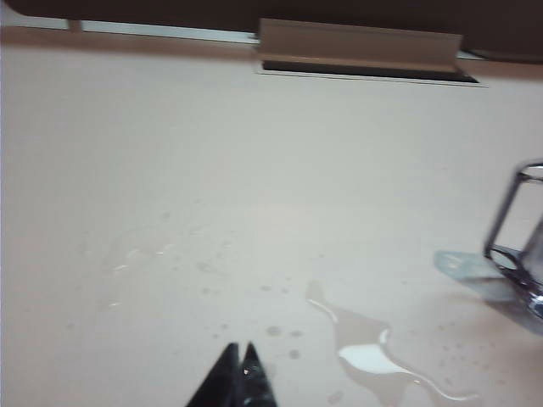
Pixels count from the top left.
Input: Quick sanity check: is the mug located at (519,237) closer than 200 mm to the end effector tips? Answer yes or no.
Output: no
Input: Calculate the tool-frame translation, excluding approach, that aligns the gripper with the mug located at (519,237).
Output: right: 21.7 cm / down: 11.0 cm
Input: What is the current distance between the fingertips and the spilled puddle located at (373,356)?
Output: 16.2 cm
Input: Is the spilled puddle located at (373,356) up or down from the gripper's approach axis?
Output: down
